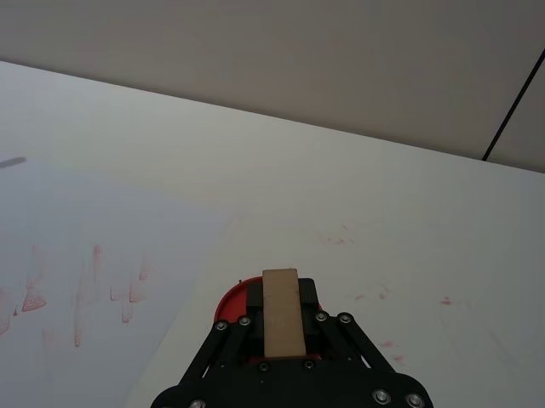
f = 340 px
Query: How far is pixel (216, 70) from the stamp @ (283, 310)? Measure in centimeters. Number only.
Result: 34.8
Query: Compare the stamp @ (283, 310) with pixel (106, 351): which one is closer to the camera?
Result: stamp @ (283, 310)
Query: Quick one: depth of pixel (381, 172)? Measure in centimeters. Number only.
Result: 34.1
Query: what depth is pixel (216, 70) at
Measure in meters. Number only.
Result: 0.411
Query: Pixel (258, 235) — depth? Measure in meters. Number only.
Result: 0.259
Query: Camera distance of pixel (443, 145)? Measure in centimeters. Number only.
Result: 40.7
